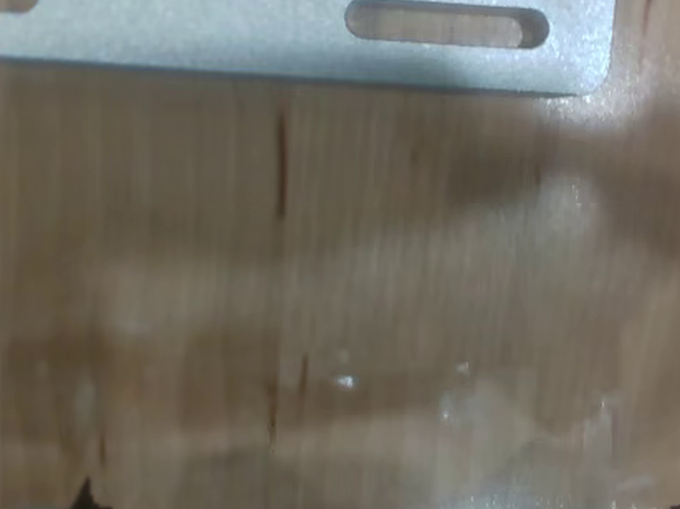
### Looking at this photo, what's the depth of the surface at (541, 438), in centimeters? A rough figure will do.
17

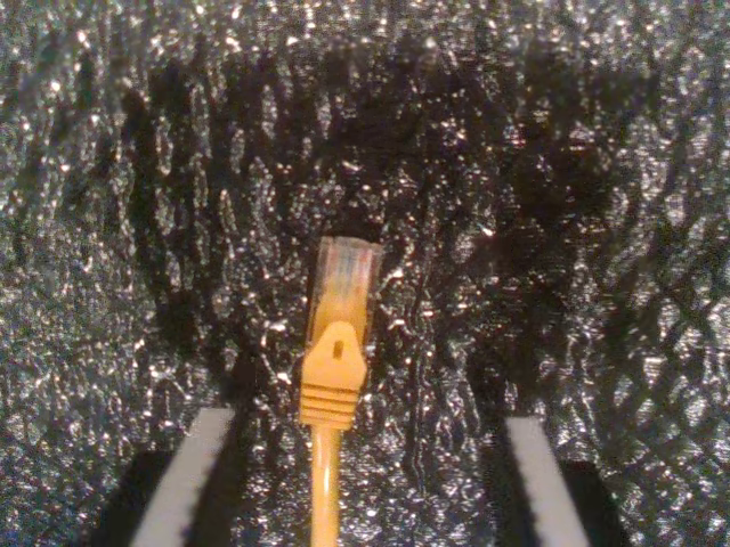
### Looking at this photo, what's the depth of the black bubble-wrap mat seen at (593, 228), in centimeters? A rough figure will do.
14

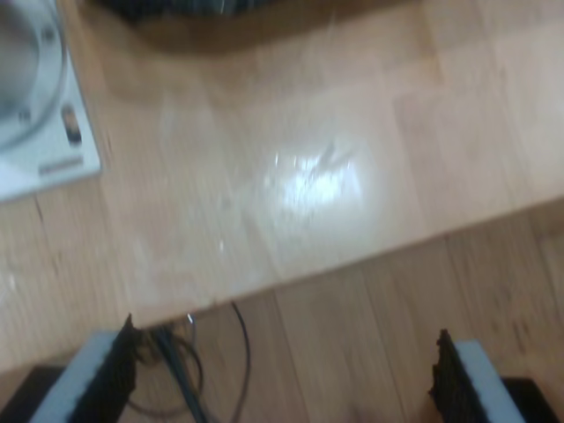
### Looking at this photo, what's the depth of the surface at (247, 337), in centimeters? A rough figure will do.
120

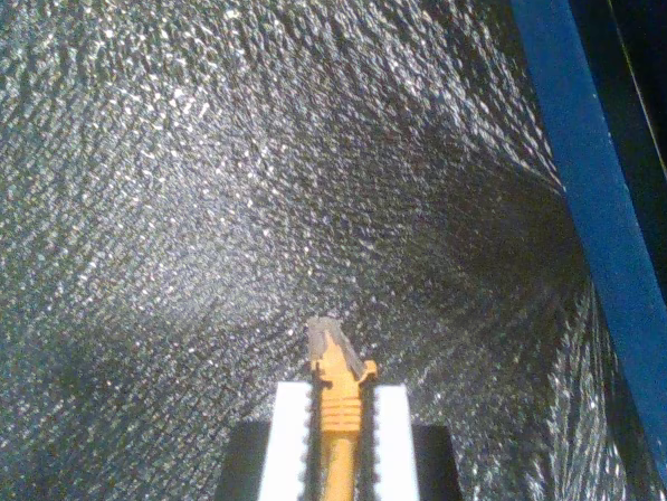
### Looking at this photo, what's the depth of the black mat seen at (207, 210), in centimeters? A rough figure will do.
41

